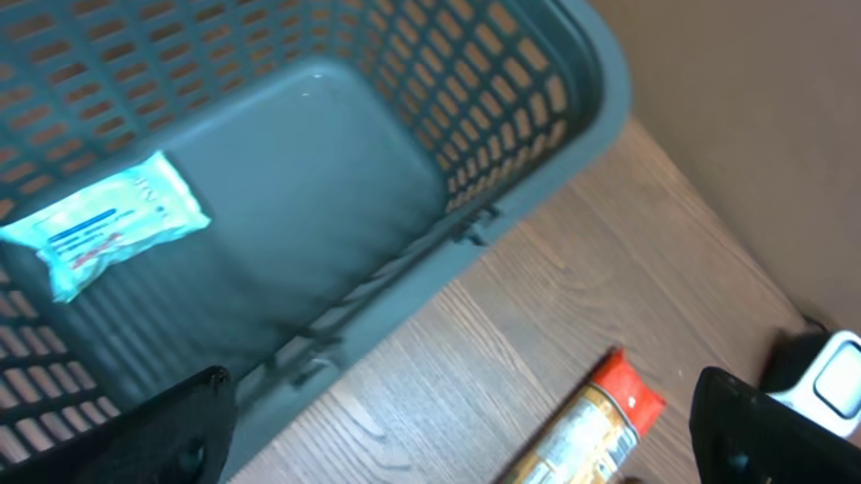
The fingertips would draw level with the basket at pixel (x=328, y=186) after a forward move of 37 cm.
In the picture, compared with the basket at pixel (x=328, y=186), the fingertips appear lower.
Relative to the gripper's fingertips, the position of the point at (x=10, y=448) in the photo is lower.
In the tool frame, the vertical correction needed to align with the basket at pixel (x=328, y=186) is 10 cm down.
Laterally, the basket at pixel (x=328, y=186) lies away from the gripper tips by 13 cm to the left.
